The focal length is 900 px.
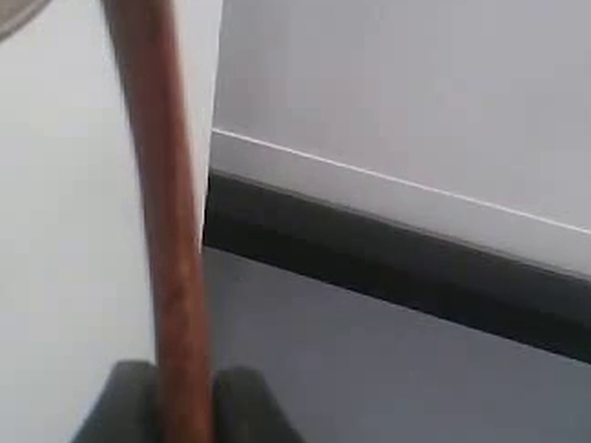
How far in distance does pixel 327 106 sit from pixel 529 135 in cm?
18.7

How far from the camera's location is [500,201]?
2.878 ft

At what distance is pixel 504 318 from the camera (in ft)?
2.998

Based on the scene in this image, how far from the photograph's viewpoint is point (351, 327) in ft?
3.027

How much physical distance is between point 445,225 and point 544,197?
0.094m

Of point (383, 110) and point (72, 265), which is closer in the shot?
point (72, 265)

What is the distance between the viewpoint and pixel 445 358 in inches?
35.67

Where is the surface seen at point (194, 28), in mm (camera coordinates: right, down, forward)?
(-55, -105, 484)

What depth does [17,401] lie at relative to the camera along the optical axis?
37.3 centimetres

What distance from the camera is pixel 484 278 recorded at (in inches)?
35.71

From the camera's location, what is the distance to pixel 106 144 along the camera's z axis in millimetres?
407

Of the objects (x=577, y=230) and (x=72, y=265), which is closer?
(x=72, y=265)

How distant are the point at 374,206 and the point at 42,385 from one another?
0.561m

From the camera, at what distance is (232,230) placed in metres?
0.958

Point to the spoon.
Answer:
[145, 92]

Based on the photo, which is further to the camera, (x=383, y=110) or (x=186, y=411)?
(x=383, y=110)

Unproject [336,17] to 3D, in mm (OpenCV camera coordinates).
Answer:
(37, -189, 838)

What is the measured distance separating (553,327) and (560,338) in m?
0.013
